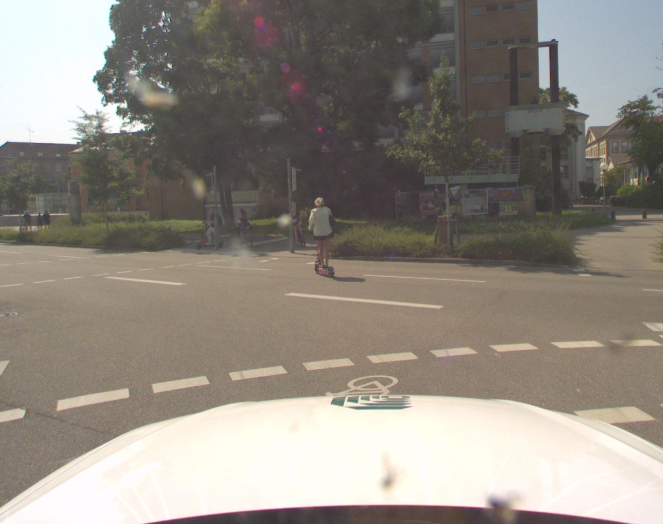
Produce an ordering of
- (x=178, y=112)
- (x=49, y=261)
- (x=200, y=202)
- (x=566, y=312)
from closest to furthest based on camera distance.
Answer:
(x=566, y=312) → (x=49, y=261) → (x=178, y=112) → (x=200, y=202)

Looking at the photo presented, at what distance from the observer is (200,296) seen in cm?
942

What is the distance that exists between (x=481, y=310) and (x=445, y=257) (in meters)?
7.22

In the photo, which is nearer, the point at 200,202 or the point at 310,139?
the point at 310,139

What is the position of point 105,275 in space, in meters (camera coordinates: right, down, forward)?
(-6.01, 0.30, 13.47)

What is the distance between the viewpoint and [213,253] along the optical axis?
19773 millimetres

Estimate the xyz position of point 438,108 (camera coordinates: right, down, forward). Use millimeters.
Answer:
(3278, -4649, 14178)

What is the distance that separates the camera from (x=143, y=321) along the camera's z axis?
7.29 m

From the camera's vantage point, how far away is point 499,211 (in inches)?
932

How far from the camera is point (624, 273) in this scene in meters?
11.1

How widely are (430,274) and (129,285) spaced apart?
272 inches

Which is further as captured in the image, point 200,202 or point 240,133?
point 200,202

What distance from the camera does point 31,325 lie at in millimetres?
7354

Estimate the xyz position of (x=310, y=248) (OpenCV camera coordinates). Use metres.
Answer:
(-0.81, -0.61, 19.71)

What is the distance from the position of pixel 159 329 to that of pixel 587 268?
10.2m

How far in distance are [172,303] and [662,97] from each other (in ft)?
137

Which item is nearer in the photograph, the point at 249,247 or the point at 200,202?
the point at 249,247

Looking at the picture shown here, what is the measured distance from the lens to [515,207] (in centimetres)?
2275

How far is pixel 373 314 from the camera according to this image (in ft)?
24.0

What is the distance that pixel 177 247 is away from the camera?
2292 cm

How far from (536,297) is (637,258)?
6.86 m

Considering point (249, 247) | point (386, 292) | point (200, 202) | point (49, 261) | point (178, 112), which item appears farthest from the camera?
point (200, 202)

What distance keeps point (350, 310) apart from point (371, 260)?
7894 mm
